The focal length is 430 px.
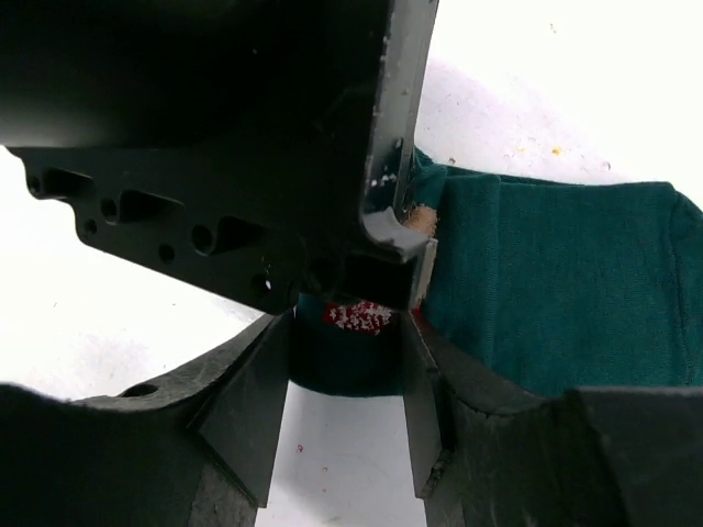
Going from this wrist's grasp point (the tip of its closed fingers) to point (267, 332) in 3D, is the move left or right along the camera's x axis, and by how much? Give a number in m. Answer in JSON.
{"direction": "left", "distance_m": 0.019}

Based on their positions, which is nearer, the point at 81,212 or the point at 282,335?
the point at 81,212

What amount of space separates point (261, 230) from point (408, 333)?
0.226 feet

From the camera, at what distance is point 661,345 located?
16.1 centimetres

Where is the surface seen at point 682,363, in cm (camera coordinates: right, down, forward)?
(12.1, 3.9, 16.1)

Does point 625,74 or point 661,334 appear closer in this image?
point 661,334

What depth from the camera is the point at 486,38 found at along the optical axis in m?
0.18

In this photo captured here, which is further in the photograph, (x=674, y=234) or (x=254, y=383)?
(x=674, y=234)

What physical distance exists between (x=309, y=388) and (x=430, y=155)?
0.10 meters

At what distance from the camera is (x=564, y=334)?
0.16 m

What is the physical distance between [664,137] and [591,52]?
0.05 metres

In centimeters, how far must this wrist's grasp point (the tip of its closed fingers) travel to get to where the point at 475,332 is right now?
4.9

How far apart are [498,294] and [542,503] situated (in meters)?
0.13

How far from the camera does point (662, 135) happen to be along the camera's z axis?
7.00 inches

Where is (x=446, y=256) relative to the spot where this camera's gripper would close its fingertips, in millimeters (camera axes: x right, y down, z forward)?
(37, -20, 12)

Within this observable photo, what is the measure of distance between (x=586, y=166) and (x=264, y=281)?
0.16 metres

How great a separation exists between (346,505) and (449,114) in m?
0.16

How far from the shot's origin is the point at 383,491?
0.519 ft

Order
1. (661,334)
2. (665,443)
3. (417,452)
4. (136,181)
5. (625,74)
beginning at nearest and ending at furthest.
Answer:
(665,443), (136,181), (417,452), (661,334), (625,74)

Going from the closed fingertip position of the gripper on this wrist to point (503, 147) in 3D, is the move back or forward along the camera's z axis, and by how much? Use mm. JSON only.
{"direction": "forward", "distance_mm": 27}

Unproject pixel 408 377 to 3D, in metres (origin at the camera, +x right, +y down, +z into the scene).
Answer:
(0.013, 0.032, 0.118)

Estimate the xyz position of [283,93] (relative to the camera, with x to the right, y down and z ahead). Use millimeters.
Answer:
(-9, -20, 51)

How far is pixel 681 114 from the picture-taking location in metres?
0.18

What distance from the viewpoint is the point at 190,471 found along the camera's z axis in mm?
64

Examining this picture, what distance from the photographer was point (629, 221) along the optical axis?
0.542 feet

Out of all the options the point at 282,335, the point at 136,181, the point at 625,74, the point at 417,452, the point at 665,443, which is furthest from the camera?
the point at 625,74

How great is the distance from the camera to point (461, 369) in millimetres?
90
